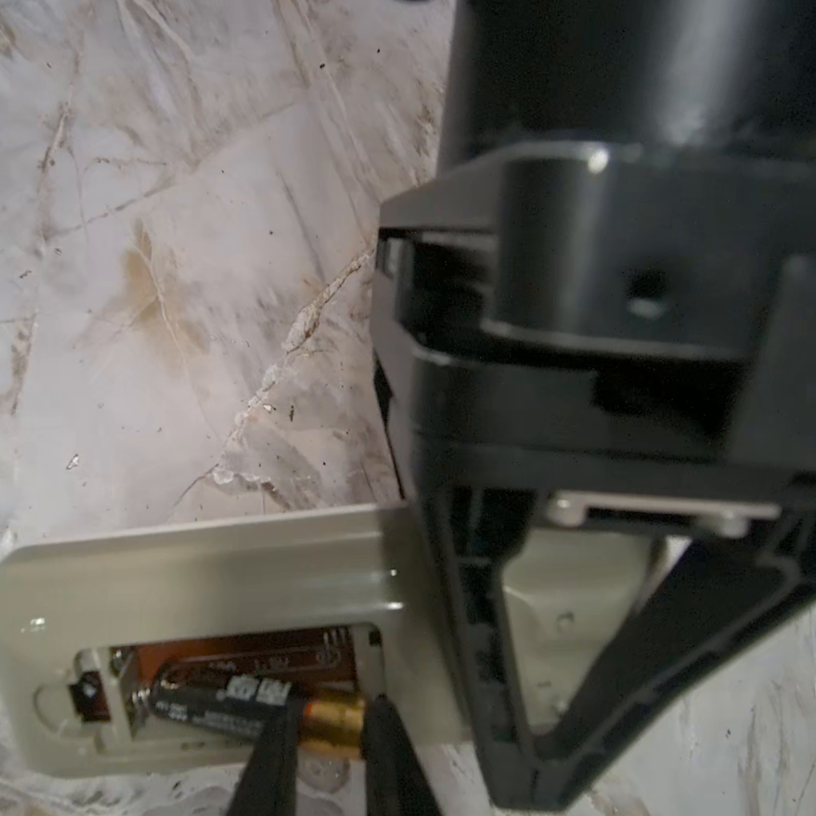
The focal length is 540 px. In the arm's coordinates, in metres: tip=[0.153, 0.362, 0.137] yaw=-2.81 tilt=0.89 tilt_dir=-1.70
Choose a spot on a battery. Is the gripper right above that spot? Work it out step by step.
Battery: at (208, 697)
Going straight down, the gripper lands at: (321, 730)
Offset right in the picture: about -0.016 m
Offset up in the picture: about 0.005 m
Picture right, in the arm's axes = (cos(yaw), sin(yaw)) = (cos(-2.81), sin(-2.81)) = (-0.946, -0.326)
Picture up, in the arm's axes = (-sin(yaw), cos(yaw)) = (0.326, -0.946)
Move = offset right * picture right + offset up * picture up = -0.016 * (-0.946, -0.326) + 0.005 * (0.326, -0.946) = (0.017, 0.000) m
Goal = tip + move = (0.153, 0.362) + (0.017, 0.000) = (0.170, 0.362) m
Distance to move = sqrt(0.017^2 + 0.000^2) = 0.017 m
Lined up (within 0.02 m)? 0.017 < 0.02, so yes
